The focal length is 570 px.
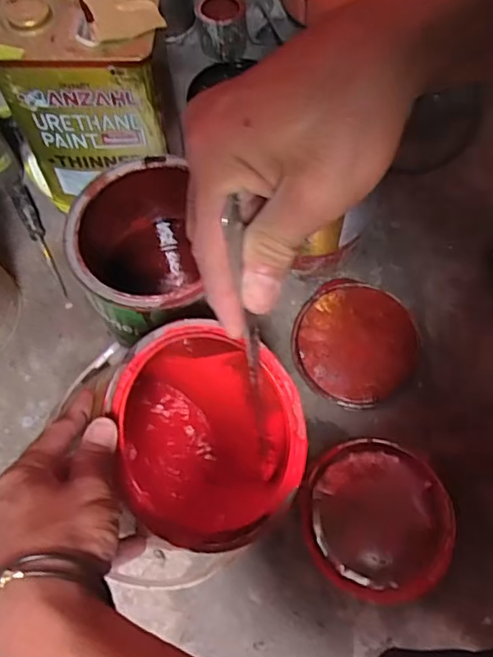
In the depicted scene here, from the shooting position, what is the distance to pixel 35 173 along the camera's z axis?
0.66 metres

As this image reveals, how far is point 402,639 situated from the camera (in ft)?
1.82

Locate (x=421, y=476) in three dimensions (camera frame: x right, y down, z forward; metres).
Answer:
(0.181, 0.152, 0.608)

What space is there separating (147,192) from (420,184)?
38.3cm

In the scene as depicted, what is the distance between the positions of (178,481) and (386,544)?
214 mm

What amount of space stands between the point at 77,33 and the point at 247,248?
1.229ft

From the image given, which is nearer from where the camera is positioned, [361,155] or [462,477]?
[361,155]

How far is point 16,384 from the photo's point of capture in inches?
25.27

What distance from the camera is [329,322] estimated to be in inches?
25.83

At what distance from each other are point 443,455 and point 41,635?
48.7cm

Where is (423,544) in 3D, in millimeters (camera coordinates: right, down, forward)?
(173, 210, 580)

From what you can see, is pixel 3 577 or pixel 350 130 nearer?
pixel 350 130

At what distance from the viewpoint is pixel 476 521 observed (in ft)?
1.98

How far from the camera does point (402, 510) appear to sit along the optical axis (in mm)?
594

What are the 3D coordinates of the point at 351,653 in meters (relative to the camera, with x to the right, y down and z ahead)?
(0.096, 0.297, 0.551)

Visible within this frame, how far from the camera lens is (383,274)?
70.2 centimetres

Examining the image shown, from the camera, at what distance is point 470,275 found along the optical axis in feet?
2.25

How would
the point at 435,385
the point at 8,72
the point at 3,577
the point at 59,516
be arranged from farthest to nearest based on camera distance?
the point at 435,385 → the point at 8,72 → the point at 59,516 → the point at 3,577

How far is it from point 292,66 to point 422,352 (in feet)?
1.56

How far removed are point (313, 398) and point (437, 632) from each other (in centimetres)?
24.5

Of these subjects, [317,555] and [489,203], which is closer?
[317,555]

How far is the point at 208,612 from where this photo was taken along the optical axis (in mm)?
567

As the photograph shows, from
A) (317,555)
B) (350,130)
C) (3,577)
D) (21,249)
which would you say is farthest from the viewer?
(21,249)
